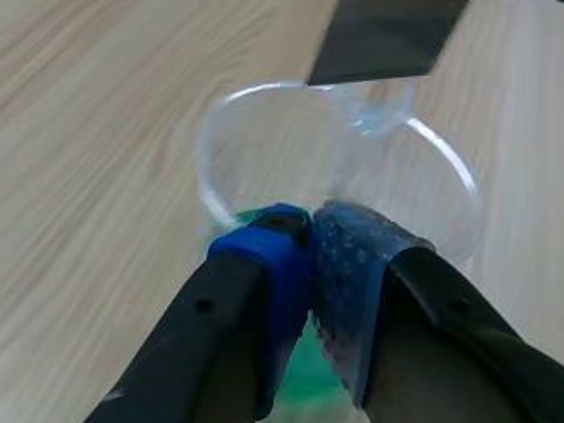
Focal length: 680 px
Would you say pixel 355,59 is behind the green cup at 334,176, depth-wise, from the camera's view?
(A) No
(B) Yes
A
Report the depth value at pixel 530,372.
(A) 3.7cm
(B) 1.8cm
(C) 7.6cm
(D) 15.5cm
C
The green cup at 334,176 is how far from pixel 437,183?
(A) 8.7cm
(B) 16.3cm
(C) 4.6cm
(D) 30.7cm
C
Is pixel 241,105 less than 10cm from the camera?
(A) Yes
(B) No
B
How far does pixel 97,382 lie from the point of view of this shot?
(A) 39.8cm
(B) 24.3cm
B
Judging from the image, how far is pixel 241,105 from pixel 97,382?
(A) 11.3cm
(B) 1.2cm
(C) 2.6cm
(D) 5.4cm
A
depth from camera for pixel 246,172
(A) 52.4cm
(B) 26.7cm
B
